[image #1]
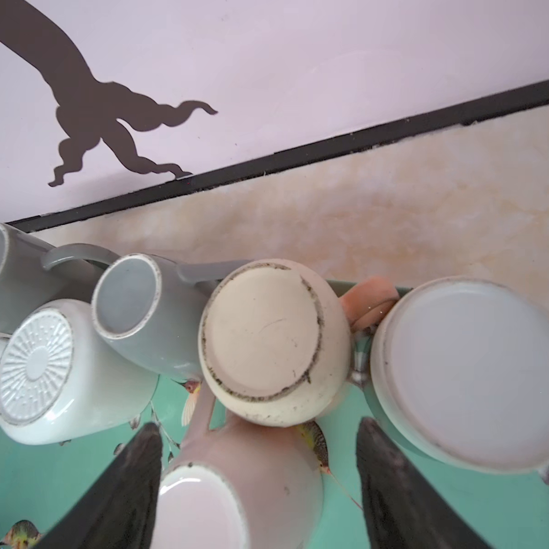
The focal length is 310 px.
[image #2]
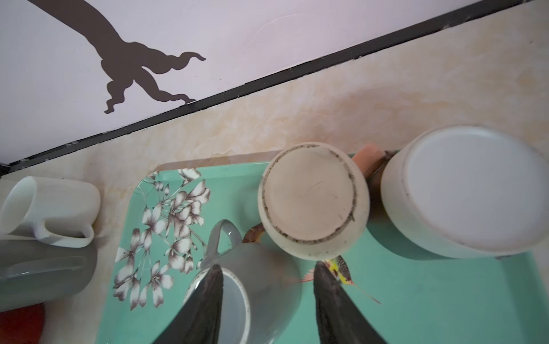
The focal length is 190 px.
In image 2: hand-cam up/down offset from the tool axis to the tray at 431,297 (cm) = 9 down
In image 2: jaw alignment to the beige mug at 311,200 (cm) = 3 to the right; 1 up
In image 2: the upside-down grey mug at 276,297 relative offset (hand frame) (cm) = 1 to the right; 7 down; 3 forward
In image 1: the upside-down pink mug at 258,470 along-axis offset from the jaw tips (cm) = 3
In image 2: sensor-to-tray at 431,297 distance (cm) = 17
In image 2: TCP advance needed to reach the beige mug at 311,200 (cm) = 5
